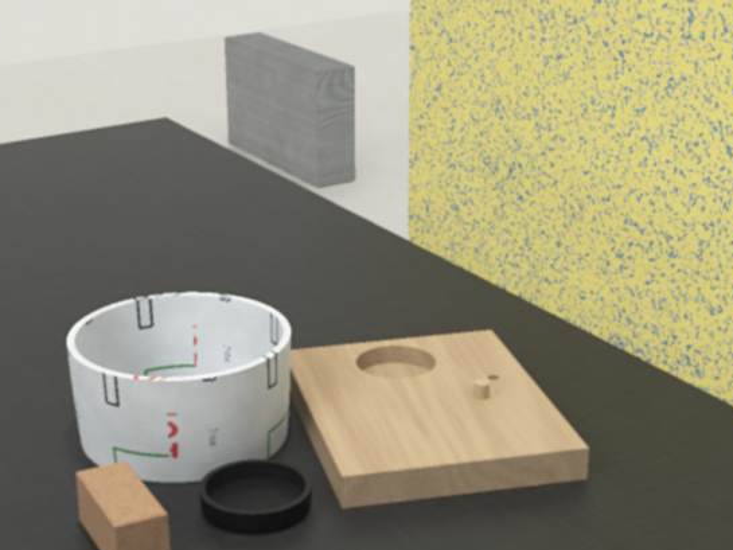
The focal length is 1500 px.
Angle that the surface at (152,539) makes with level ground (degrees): 90
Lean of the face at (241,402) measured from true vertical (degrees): 2
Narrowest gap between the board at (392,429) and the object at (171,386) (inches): 0.3
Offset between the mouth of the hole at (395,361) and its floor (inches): 0.4
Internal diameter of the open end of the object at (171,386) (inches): 4.0
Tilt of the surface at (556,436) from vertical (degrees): 90
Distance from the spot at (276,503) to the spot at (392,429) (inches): 2.8
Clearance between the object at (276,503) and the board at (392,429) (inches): 0.5
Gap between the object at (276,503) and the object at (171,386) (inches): 0.3
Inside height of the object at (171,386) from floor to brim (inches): 1.9
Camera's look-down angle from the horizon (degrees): 21
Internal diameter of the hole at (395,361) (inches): 1.6
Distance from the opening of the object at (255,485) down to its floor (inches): 0.3
